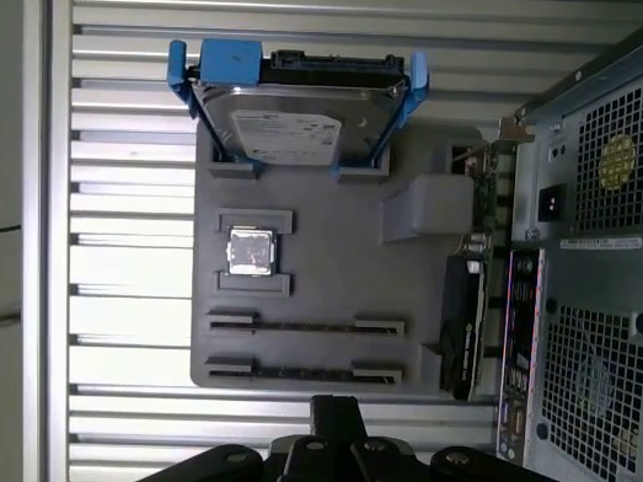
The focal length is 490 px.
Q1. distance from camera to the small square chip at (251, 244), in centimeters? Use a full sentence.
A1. The small square chip at (251, 244) is at a depth of 35.5 centimeters.

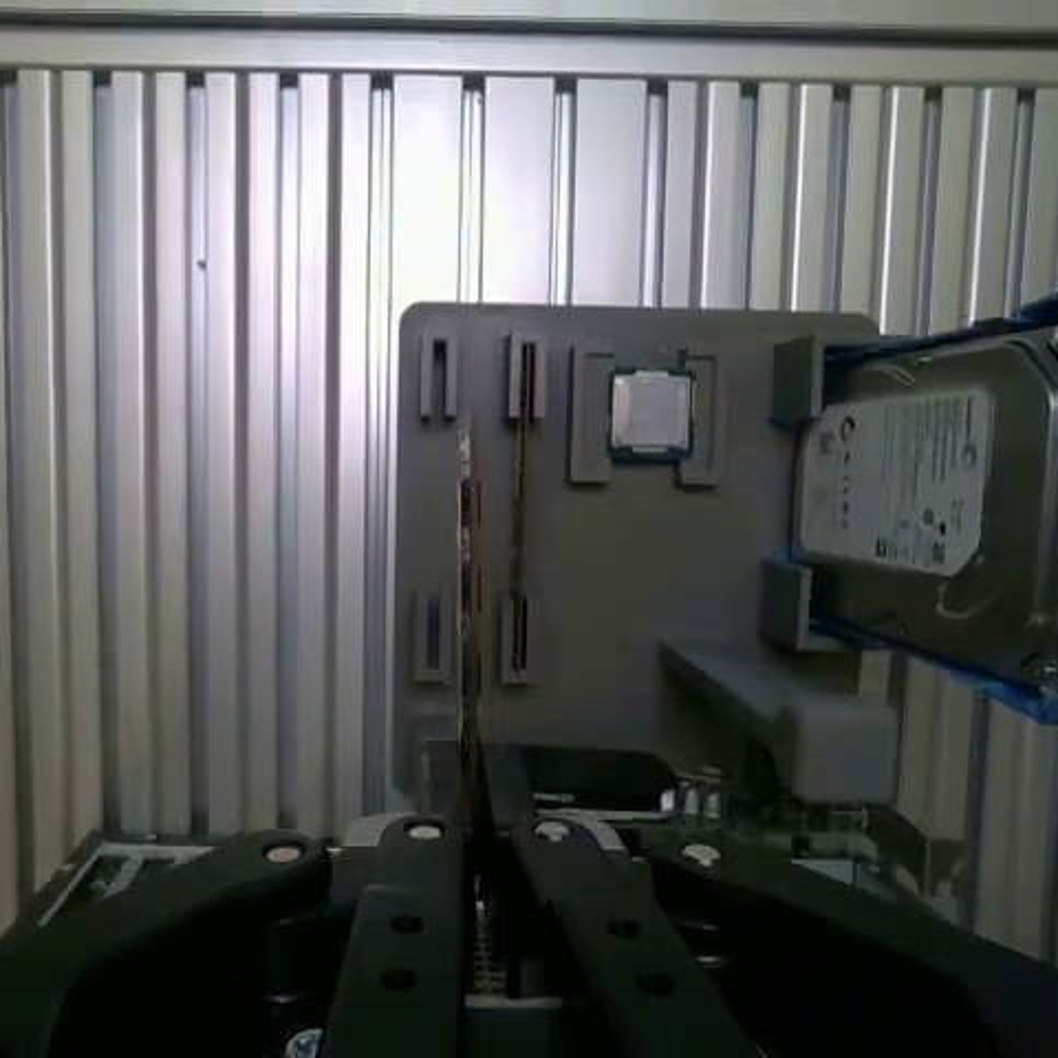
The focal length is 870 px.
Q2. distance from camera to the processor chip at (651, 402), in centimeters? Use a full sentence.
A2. The processor chip at (651, 402) is at a depth of 35.8 centimeters.

